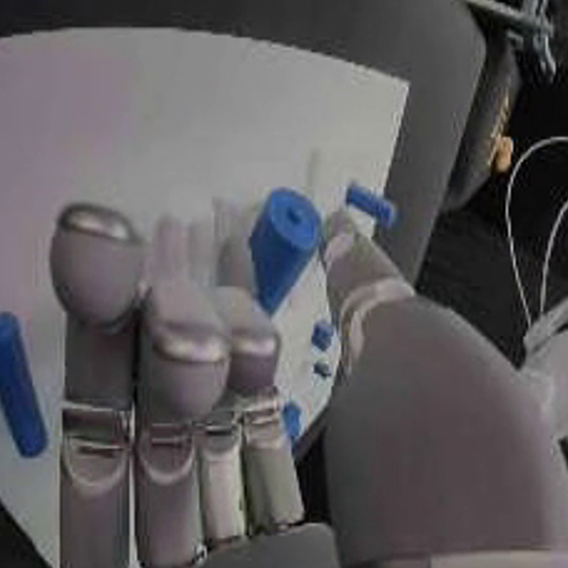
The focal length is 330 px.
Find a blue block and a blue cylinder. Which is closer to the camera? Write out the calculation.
Blue block: at (384, 213), depth: about 24.5 cm
Blue cylinder: at (285, 237), depth: about 15.6 cm
Compare the depths: 15.6 < 24.5
Closer to the camera: blue cylinder
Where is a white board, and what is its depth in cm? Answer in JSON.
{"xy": [173, 118], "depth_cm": 11.7}
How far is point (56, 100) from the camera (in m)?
0.08
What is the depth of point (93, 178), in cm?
10.1
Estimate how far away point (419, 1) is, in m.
0.23
